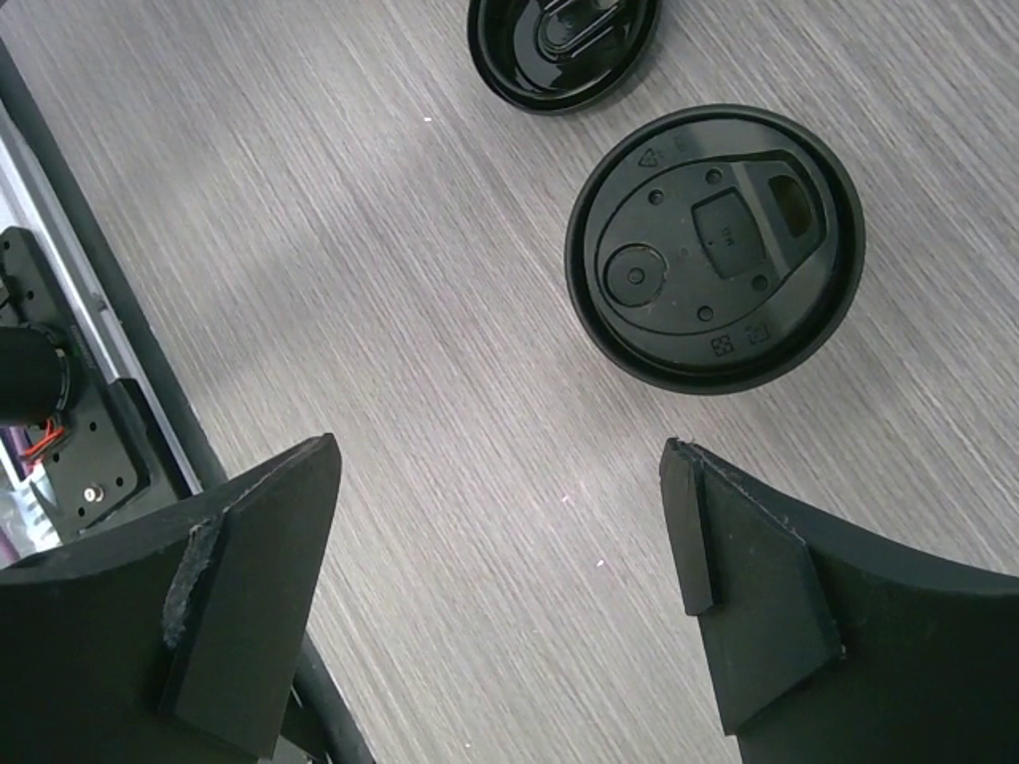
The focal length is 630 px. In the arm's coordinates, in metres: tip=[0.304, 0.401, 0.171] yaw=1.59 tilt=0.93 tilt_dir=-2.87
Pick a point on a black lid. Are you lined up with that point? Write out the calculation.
Black lid: pixel (717, 234)
Spot straight below the gripper: (606, 425)
Offset right in the picture ~ 0.049 m
Offset up in the picture ~ 0.061 m
Picture right, in the arm's axes = (cos(yaw), sin(yaw)) = (cos(1.59), sin(1.59)) = (-0.019, 1.000)
Picture up, in the arm's axes = (-sin(yaw), cos(yaw)) = (-1.000, -0.019)
Move = offset right * picture right + offset up * picture up = 0.049 * (-0.019, 1.000) + 0.061 * (-1.000, -0.019) = (-0.062, 0.048) m
New position = tip + move = (0.304, 0.401) + (-0.062, 0.048) = (0.242, 0.449) m
Length of the move = sqrt((-0.062)**2 + 0.048**2) = 0.078 m
Lined up (within 0.02 m)? 0.078 >= 0.02, so no
